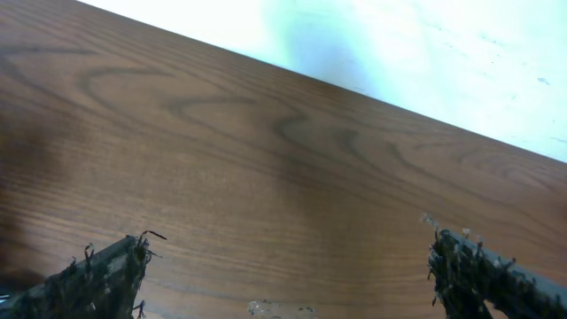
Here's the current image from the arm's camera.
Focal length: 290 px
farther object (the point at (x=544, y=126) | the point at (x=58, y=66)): The point at (x=544, y=126).
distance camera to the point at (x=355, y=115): 42.0 cm.
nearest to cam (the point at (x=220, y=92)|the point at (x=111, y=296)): The point at (x=111, y=296).
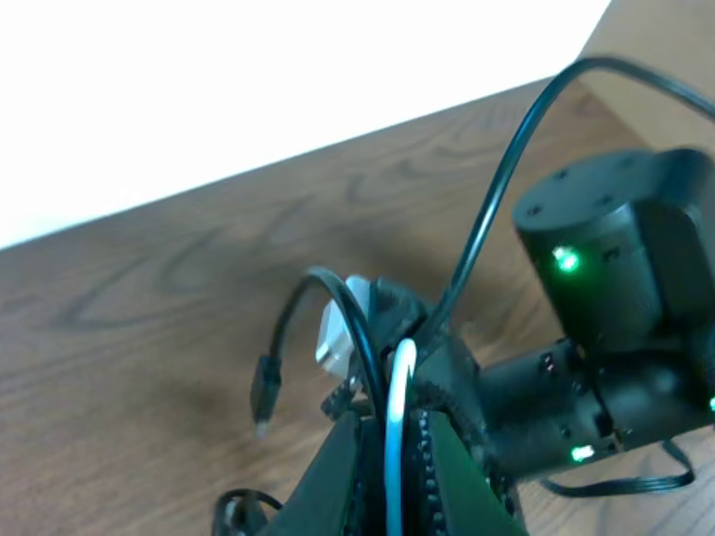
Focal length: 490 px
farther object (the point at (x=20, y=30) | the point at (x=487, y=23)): The point at (x=487, y=23).
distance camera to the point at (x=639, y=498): 48.2 cm.
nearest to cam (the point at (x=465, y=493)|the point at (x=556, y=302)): The point at (x=465, y=493).
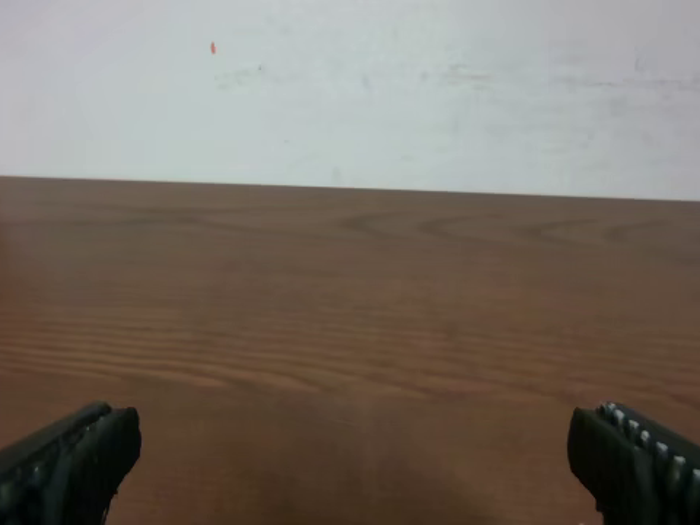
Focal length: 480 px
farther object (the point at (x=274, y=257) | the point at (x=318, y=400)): The point at (x=274, y=257).
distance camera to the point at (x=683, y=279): 44.7 cm.
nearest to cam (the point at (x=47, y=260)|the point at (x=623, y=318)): The point at (x=623, y=318).
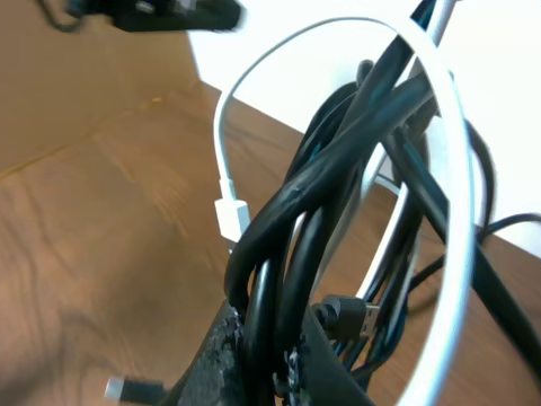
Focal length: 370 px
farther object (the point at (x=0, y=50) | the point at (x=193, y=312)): The point at (x=0, y=50).
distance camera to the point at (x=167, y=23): 25.8 cm.
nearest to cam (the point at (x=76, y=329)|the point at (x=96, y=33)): The point at (x=76, y=329).
